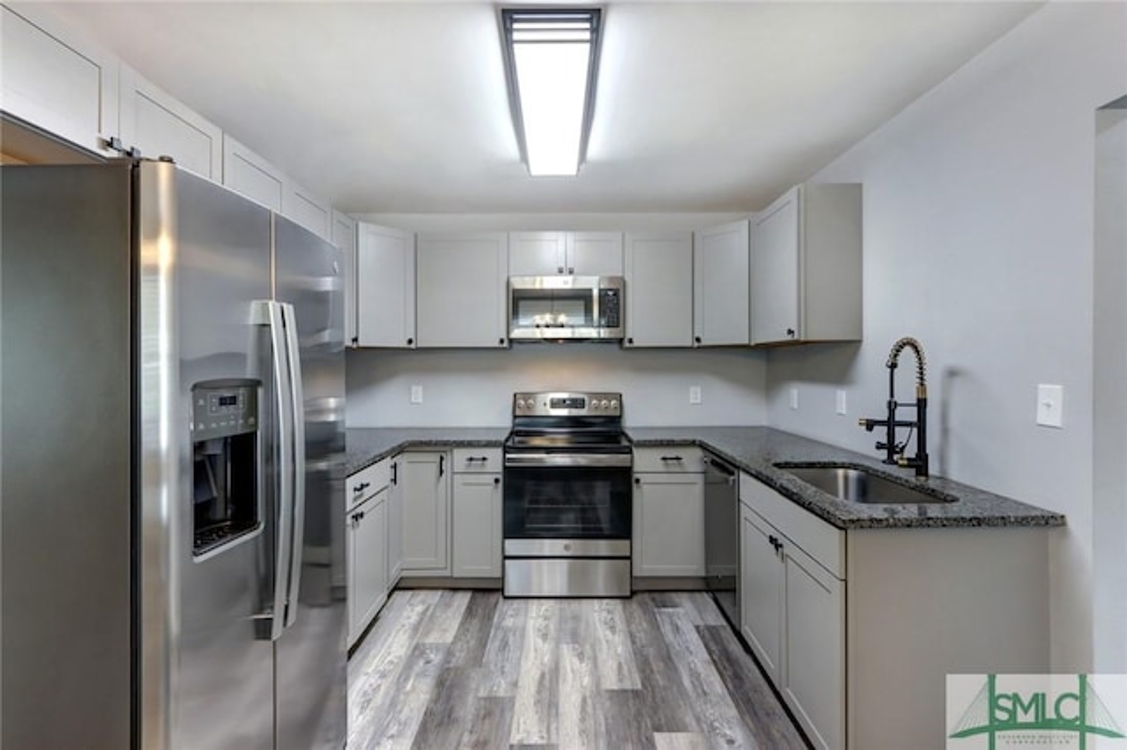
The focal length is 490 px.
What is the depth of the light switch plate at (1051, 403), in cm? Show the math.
Edge pixels: (1050, 384), (1049, 427)
Real size ≈ 12.6 cm
Apparent size = √((1050 − 1049)² + (427 − 384)²) = 43 px
Distance from the camera = focal length × real size ÷ apparent size = 490 × 12.6 ÷ 43 = 143.6 cm
